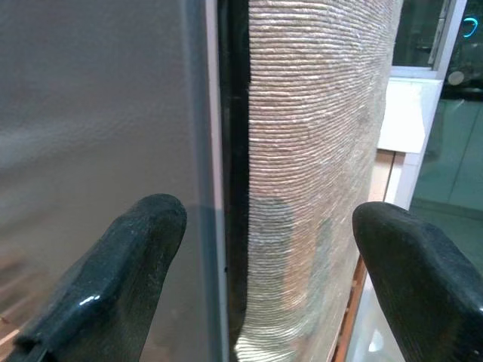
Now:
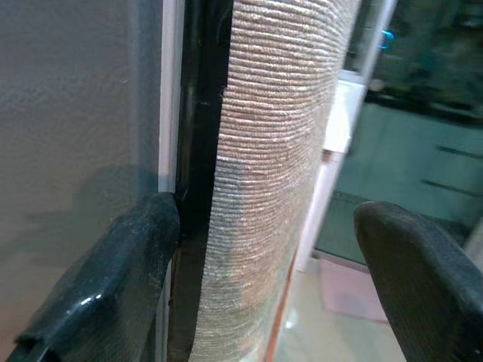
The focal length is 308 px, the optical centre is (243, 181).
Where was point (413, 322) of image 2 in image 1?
on the gripper
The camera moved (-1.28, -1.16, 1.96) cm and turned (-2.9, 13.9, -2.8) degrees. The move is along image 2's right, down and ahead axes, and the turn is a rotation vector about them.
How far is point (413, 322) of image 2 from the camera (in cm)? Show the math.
Same point in image 1: it moves with the camera, so can't triangulate
Estimated depth ≈ 6.9 cm
